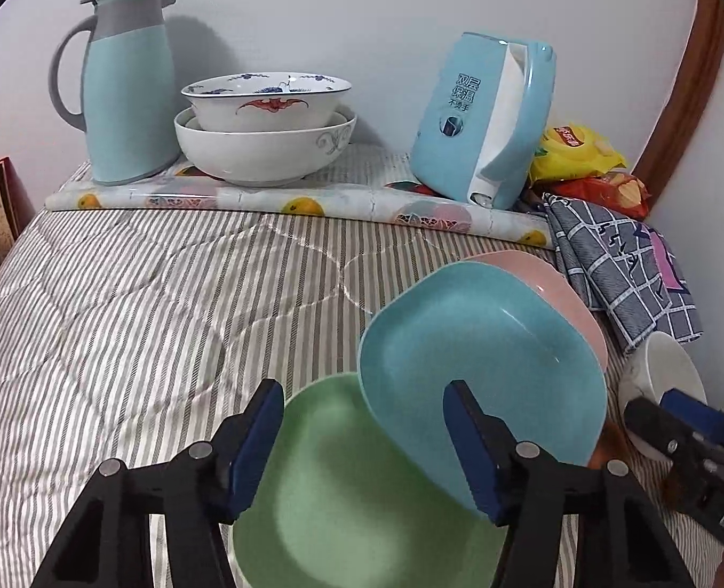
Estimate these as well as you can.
- how far away is the blue plate at column 480, row 359 from the camera in this shot
In meters, please.
= 0.187
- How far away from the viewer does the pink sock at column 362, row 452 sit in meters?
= pink sock not found
- Does the point at column 558, row 339 or the stacked bowls sit farther from the camera?
= stacked bowls
- Tell me how far into the scene the point at column 170, row 131 sits, measured from the camera. In meters, please.
= 0.307
- How far away from the viewer does the green plate at column 347, row 513 sit in meters?
= 0.149
